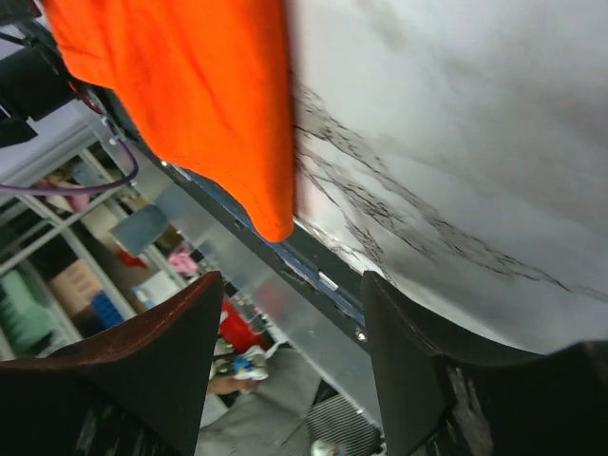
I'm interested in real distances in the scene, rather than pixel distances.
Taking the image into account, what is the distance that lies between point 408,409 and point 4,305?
2917 mm

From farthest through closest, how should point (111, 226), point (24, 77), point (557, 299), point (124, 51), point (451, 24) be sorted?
point (111, 226)
point (24, 77)
point (124, 51)
point (557, 299)
point (451, 24)

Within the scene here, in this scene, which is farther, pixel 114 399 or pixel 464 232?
pixel 464 232

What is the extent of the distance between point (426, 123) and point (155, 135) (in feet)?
0.470

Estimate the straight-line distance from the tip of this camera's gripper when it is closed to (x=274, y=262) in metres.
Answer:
0.155

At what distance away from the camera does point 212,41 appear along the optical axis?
0.360ft

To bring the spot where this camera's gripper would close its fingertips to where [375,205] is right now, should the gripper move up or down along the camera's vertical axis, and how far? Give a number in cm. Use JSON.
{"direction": "up", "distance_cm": 2.8}

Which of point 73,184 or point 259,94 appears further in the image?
point 73,184

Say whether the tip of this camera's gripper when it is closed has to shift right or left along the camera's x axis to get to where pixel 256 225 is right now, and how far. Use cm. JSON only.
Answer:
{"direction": "left", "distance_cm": 2.0}

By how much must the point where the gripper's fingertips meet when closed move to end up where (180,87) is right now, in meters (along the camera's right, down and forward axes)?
(-0.047, -0.079, 0.006)

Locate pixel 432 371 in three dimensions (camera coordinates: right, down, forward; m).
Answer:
(0.022, 0.025, 0.065)

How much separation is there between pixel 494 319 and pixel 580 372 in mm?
94

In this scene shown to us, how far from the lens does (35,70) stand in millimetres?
374

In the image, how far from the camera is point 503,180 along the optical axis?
0.079 meters

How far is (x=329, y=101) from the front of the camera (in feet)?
0.342

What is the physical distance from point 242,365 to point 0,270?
237.5cm

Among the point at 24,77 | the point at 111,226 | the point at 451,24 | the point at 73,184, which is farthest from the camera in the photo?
the point at 111,226

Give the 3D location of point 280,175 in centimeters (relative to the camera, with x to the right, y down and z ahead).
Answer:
(-1.0, -2.2, 14.7)

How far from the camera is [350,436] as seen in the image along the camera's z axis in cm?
98.3

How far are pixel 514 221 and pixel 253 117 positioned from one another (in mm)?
83

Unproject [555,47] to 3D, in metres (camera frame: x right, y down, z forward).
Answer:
(0.037, -0.027, 0.055)

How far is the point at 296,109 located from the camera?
0.120 m

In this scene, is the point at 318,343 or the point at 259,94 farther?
the point at 318,343

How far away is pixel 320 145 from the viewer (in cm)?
12.5

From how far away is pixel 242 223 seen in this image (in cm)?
28.9

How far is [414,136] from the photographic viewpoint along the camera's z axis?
89 mm

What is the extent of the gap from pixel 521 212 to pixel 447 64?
0.036m
